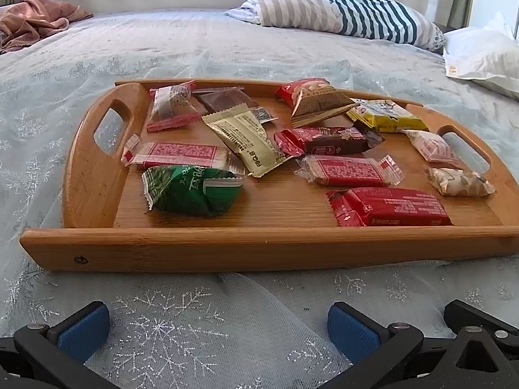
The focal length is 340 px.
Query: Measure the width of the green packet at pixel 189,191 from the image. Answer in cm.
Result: 2.9 cm.
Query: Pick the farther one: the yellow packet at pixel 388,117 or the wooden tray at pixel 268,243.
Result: The yellow packet.
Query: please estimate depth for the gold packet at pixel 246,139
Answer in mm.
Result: 238 mm.
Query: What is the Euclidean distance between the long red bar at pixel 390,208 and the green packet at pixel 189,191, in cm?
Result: 12.0 cm.
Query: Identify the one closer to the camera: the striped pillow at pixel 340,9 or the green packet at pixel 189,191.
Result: The green packet.
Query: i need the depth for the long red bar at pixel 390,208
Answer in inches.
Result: 7.3 in.
